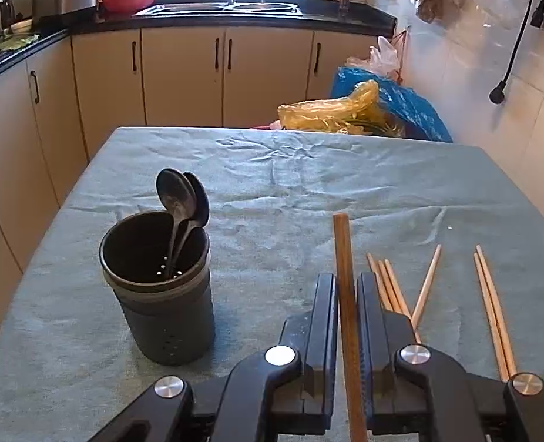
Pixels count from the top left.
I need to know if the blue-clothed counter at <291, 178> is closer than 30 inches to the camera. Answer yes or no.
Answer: yes
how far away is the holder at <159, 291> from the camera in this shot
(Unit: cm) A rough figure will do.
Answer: 23 centimetres
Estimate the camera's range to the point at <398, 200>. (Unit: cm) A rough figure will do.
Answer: 48 centimetres
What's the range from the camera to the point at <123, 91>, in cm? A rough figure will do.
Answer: 147 centimetres
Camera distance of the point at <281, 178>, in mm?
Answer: 504 millimetres
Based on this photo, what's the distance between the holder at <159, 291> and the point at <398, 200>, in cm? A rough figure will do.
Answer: 36 centimetres
